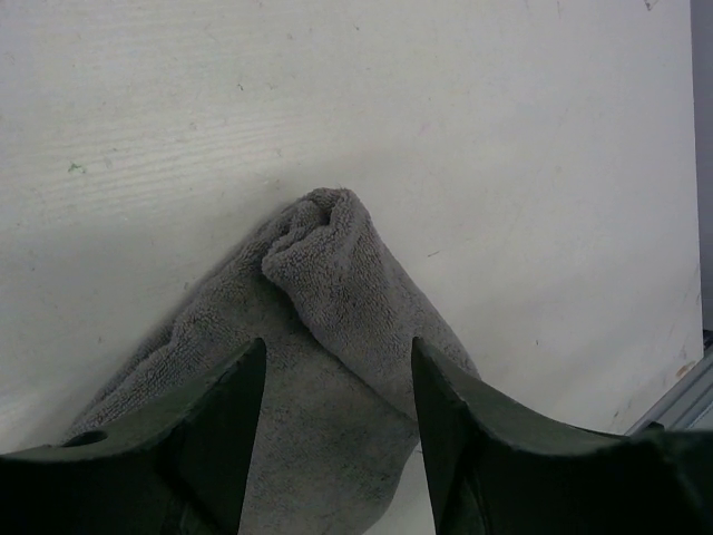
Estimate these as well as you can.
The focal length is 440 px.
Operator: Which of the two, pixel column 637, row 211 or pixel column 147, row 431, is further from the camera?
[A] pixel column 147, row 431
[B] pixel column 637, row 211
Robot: B
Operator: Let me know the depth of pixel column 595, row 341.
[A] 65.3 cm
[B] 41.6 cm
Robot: B
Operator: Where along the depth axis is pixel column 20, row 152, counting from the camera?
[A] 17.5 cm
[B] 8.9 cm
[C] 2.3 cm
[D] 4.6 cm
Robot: A
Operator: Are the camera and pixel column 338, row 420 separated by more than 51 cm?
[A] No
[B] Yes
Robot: A
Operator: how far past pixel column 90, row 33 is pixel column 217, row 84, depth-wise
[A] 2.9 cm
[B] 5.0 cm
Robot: A
